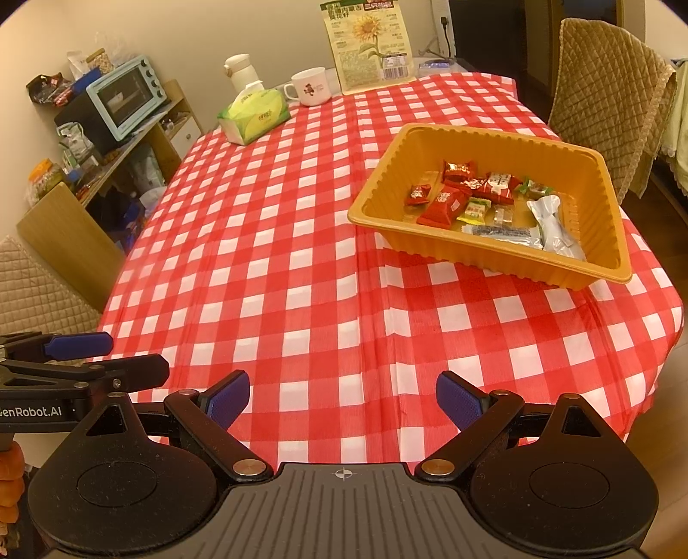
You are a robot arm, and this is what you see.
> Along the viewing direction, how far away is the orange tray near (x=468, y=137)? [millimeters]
358 mm
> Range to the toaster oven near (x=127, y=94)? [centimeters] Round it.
95 cm
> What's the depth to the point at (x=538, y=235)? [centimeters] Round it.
29 cm
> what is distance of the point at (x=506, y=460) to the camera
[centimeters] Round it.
5 cm
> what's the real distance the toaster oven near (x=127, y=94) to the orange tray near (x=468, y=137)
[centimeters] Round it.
142 cm
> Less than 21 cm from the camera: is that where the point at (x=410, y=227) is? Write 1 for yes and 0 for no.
0
